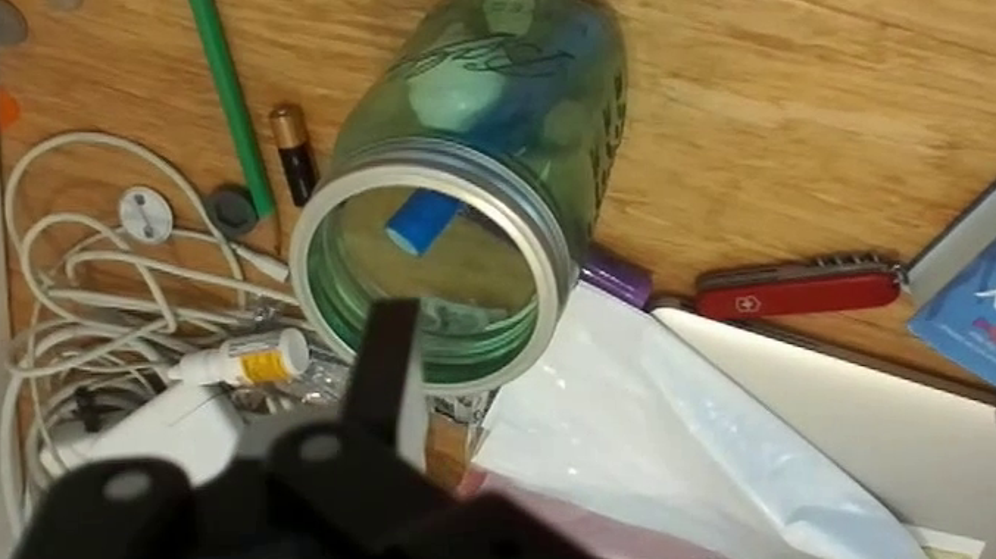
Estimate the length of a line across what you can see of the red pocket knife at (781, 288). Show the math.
Physical size ≈ 9.3 cm
Edges: (690, 297), (905, 276)
Size in the image = √((905 − 690)² + (297 − 276)²) = 216 px
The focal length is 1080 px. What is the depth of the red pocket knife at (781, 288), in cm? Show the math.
Depth = focal length × physical size ÷ size in the image = 1080 × 9.3 ÷ 216 = 46.5 cm
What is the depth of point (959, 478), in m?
0.510
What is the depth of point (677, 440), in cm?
51.8
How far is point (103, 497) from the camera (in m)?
0.105
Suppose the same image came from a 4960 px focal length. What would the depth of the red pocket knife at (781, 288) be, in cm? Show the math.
Depth = focal length × physical size ÷ size in the image = 4960 × 9.3 ÷ 216 = 213.6 cm
